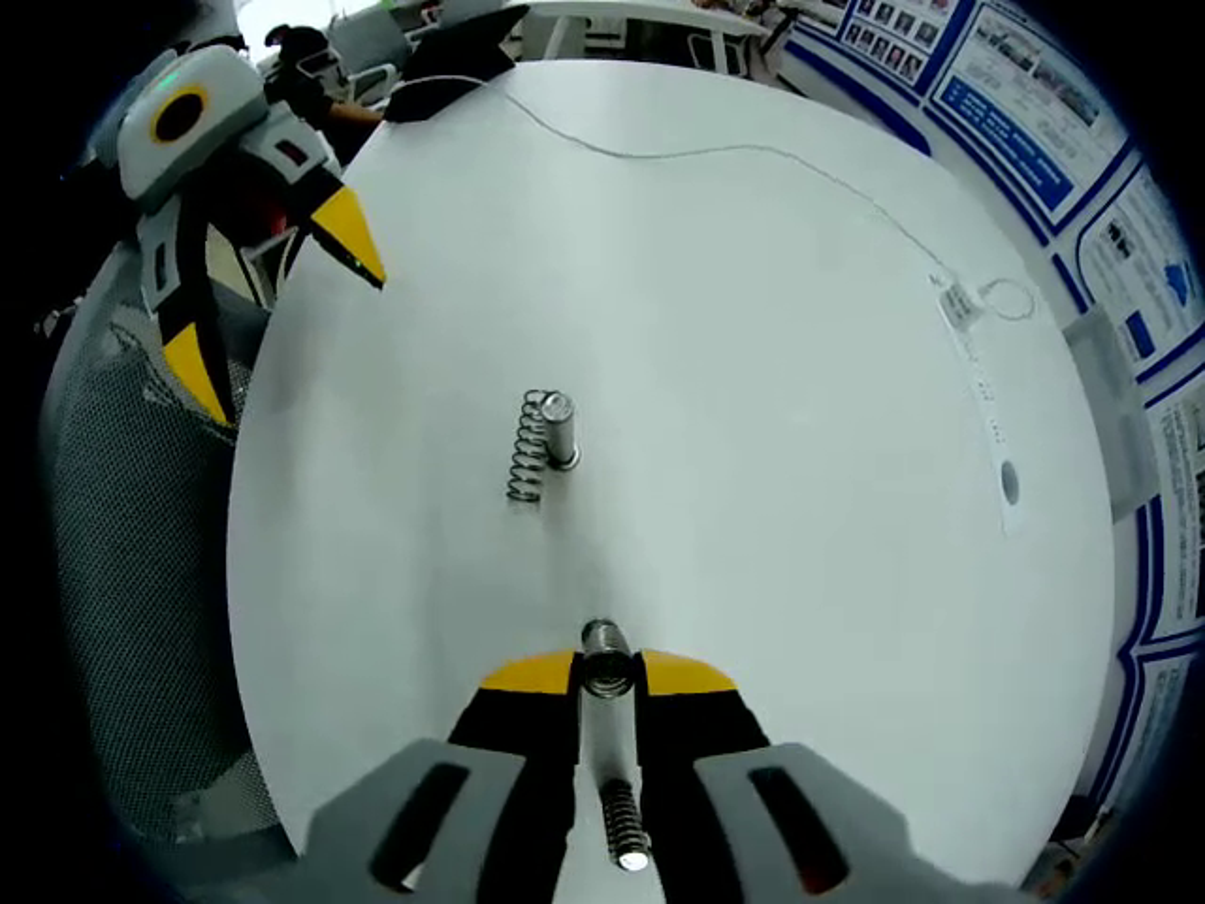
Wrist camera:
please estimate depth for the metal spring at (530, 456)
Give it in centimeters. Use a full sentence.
The estimated depth of the metal spring at (530, 456) from the camera is 18.5 centimeters.
